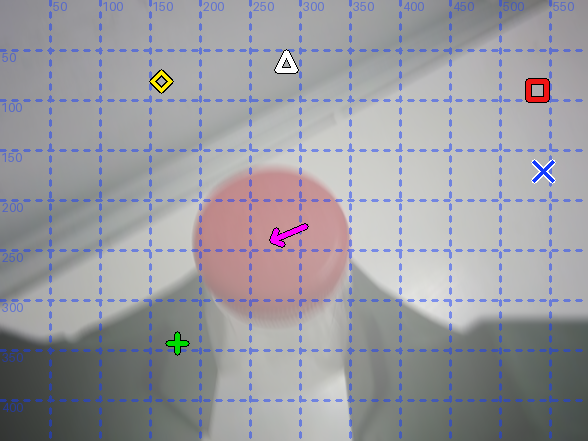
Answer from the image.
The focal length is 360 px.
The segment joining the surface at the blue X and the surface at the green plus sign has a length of 37.7cm.
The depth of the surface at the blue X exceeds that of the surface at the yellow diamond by 5.1cm.
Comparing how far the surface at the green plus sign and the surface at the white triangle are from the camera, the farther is the surface at the white triangle.
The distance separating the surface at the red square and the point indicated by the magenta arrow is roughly 41.8cm.
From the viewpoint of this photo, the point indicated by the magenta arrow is 8.4cm away.
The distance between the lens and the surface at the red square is 37.8cm.
